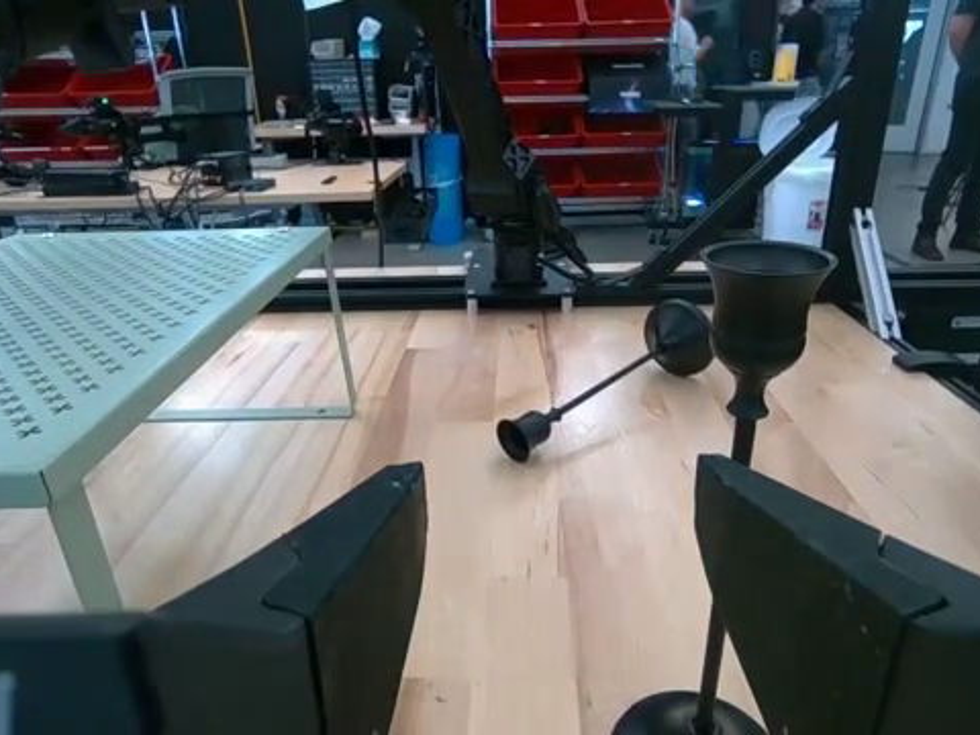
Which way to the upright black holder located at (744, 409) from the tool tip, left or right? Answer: right
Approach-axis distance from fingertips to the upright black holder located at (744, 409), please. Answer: 64mm
